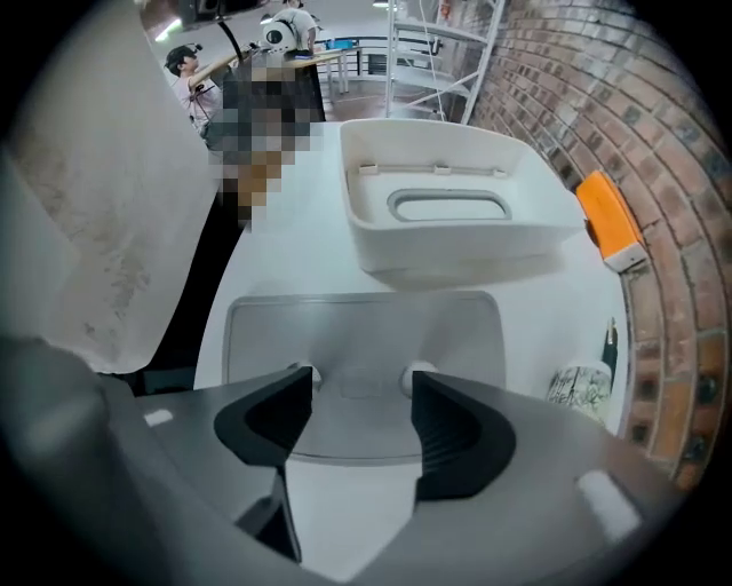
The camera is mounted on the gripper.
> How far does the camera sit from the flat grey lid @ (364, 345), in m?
0.151 m
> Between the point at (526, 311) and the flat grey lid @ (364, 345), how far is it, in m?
0.181 m
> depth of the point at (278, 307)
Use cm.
16.1 cm
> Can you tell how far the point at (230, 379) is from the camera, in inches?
5.6 in
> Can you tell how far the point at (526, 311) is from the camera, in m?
0.150 m
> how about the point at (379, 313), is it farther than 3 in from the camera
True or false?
true
